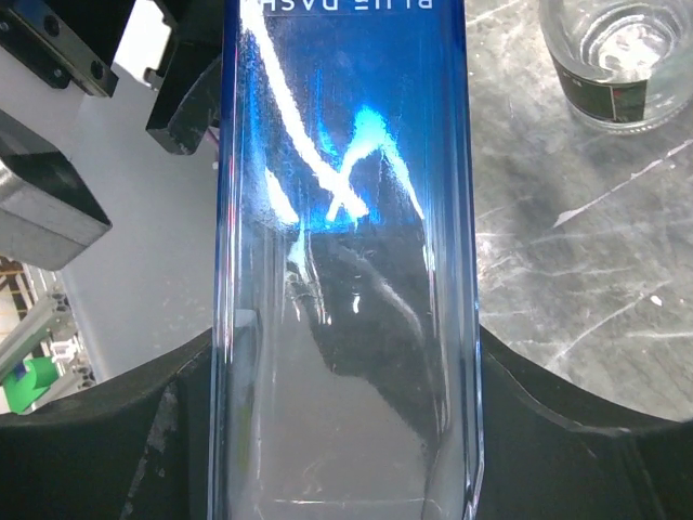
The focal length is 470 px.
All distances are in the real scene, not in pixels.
the spot at x=611, y=184 → the spot at x=502, y=488 length ... 32 cm
closer to viewer the spot at x=502, y=488 vs the spot at x=632, y=219 ... the spot at x=502, y=488
the spot at x=255, y=353 distance from viewpoint ... 11 cm
measured depth of the spot at x=540, y=216 ... 37 cm
